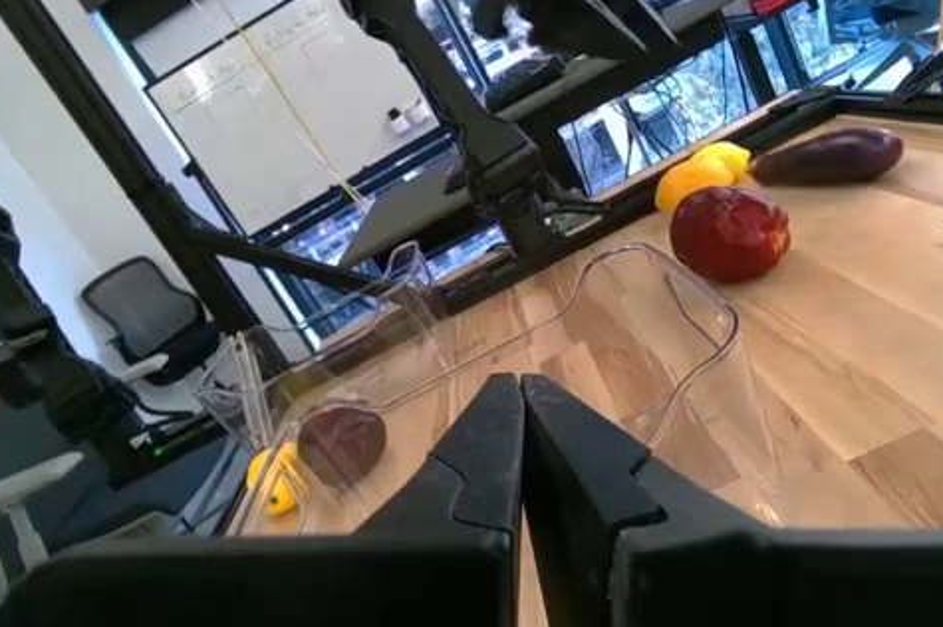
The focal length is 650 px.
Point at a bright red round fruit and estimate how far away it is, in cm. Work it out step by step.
Pixel: (729, 227)
Edge pixels: (672, 235), (789, 235)
Size in pixels = 789 − 672 = 117 px
Actual size ≈ 8.6 cm
Distance from the camera = focal length × actual size / size in pixels = 650 × 8.6 / 117 = 47.8 cm
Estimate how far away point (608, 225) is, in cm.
75.1
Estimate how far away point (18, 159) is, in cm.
328.6
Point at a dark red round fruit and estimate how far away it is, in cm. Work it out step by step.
Pixel: (342, 439)
Edge pixels: (298, 446), (384, 446)
Size in pixels = 384 − 298 = 86 px
Actual size ≈ 7.0 cm
Distance from the camera = focal length × actual size / size in pixels = 650 × 7.0 / 86 = 52.9 cm
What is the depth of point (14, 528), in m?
1.61
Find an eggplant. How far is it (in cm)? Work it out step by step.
Pixel: (844, 157)
Edge pixels: (826, 134), (827, 184)
Size in pixels = √((827 − 826)² + (184 − 134)²) = 50 px
Actual size ≈ 4.3 cm
Distance from the camera = focal length × actual size / size in pixels = 650 × 4.3 / 50 = 55.9 cm
